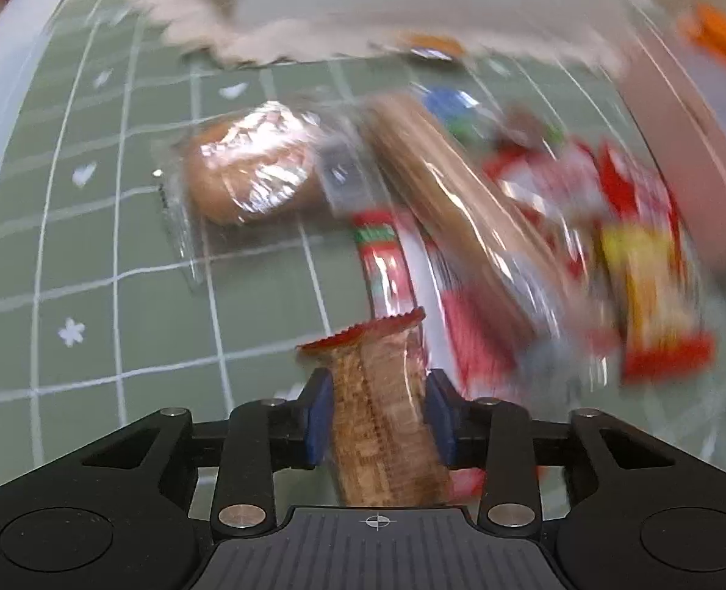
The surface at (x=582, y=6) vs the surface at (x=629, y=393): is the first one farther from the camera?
Yes.
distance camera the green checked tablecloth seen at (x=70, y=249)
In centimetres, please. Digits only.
21.2
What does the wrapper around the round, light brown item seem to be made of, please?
Clear plastic
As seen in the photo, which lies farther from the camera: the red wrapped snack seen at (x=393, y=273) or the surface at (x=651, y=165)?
surface at (x=651, y=165)
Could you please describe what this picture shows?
A black gripper is around a brown packaged item with a red top edge, with several other wrapped items spread on a green cloth with white lines.
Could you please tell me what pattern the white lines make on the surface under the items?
A grid of squares
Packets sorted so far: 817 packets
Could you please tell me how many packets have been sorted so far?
So far, 817 packets have been sorted.
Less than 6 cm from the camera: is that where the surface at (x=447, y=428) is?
No.
